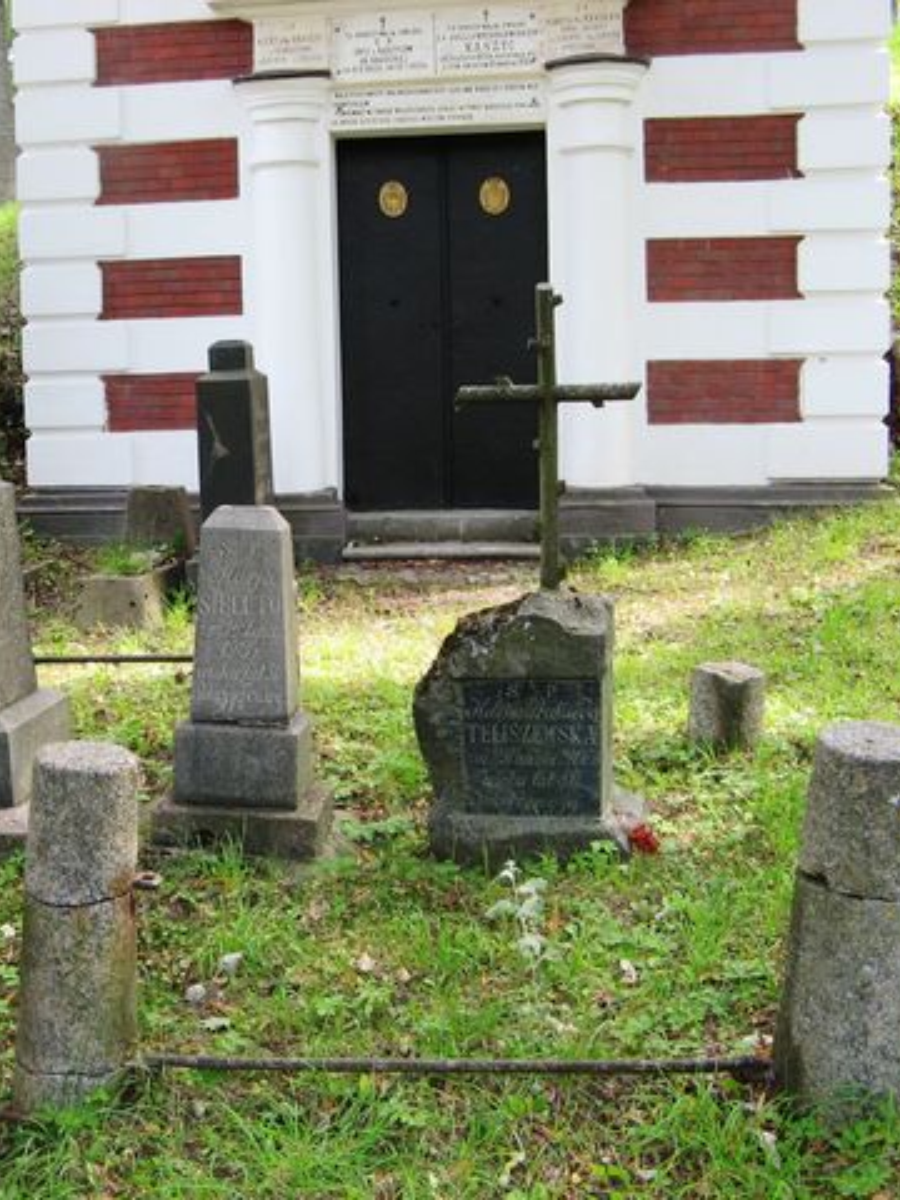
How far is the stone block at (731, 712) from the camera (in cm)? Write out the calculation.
Endpoints: (726, 661), (726, 752)
True size ≈ 31.8 cm
Size in the image = 752 - 661 = 91 px
Focal length ≈ 1620 px
Distance from the camera = focal length × true size / size in the image = 1620 × 31.8 / 91 = 566.1 cm
